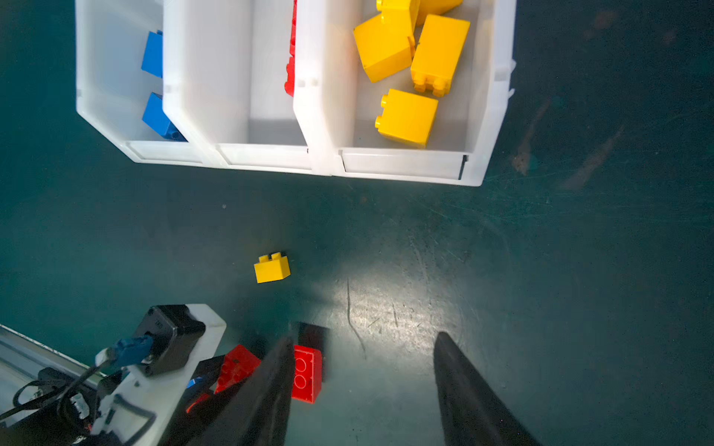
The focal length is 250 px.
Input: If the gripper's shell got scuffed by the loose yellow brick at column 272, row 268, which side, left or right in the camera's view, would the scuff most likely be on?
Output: Left.
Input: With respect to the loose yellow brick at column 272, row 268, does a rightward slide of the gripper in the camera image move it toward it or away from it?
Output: Away from it.
